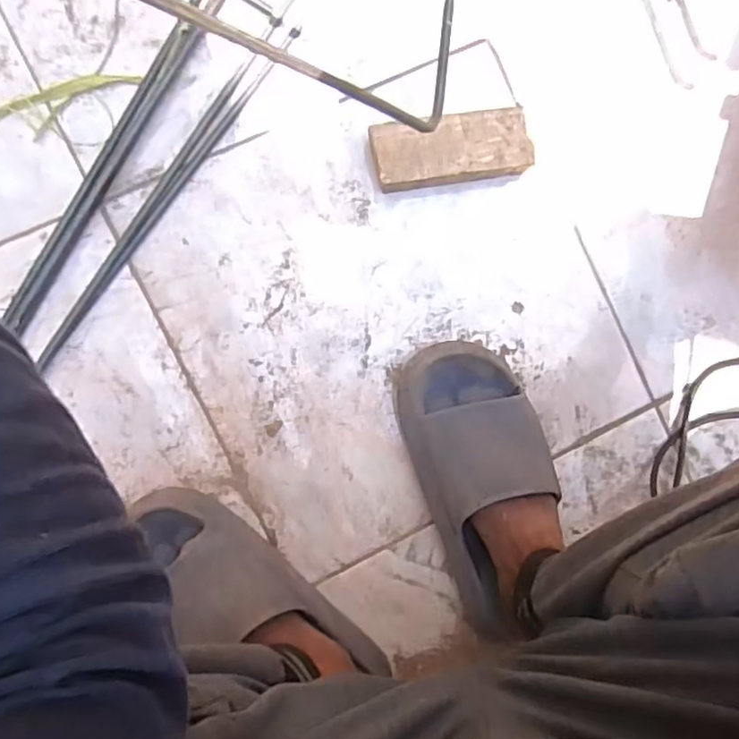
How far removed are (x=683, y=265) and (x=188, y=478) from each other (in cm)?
53.3

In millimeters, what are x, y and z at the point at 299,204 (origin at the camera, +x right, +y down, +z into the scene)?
(-65, -155, 610)

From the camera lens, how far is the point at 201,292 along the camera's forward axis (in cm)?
60.7

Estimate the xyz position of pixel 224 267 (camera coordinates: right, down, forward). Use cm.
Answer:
(-13.3, -9.5, 60.8)

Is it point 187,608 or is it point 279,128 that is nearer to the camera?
point 187,608

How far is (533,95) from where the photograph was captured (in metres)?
0.619

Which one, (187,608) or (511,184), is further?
(511,184)

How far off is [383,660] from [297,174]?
0.465 metres

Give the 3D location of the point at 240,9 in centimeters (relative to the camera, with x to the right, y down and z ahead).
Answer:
(-11.7, -33.1, 59.7)

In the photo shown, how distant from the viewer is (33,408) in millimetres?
231

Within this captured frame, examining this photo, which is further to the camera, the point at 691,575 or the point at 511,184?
the point at 511,184

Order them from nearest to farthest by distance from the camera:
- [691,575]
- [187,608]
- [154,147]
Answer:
[691,575] < [187,608] < [154,147]

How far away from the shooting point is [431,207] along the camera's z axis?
24.26 inches

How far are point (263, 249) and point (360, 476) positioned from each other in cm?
23.3

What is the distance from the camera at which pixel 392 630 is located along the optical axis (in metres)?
0.628

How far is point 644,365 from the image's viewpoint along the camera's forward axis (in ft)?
2.099

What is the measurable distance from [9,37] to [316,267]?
33.2 cm

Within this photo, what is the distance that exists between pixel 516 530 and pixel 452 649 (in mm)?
164

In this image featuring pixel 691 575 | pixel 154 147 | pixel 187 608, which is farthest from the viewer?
pixel 154 147

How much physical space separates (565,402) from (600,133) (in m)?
0.272

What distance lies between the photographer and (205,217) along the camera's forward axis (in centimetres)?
60.5

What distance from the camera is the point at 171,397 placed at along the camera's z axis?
0.606m

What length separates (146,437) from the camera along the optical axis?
0.606 metres
